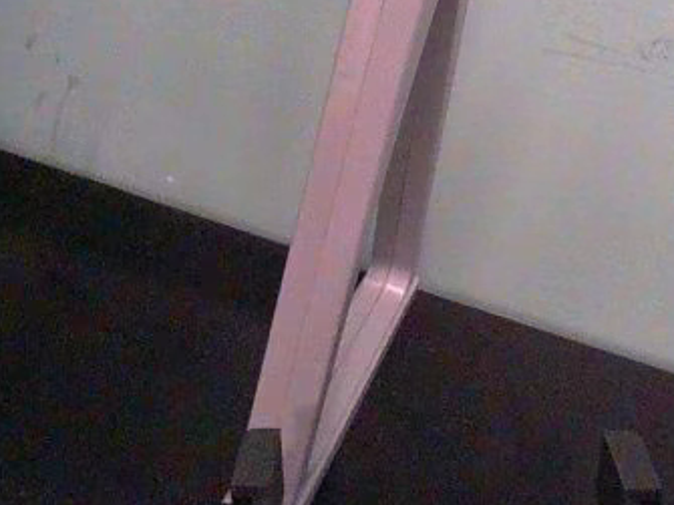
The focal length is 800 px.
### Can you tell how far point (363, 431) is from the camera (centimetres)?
Around 33.0 cm

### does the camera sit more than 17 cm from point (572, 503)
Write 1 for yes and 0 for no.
1

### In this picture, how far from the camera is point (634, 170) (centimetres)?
Around 35.7 cm

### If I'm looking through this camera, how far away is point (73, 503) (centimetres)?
Around 28.4 cm

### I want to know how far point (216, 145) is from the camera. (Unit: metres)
Around 0.431 m

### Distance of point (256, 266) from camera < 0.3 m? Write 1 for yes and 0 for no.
0

